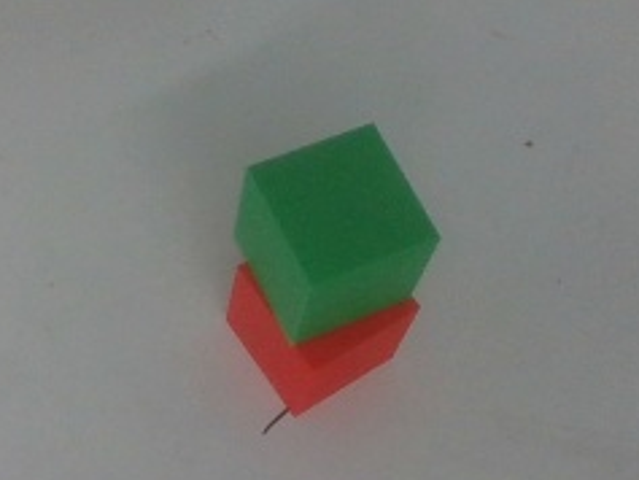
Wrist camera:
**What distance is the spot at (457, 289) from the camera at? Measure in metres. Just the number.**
0.515

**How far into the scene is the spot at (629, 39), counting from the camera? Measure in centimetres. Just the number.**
59.6

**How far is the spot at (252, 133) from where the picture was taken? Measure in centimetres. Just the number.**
54.3

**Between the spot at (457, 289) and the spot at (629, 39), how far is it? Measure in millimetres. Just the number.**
169

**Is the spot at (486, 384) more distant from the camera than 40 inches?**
No

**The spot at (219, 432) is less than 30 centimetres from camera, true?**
No

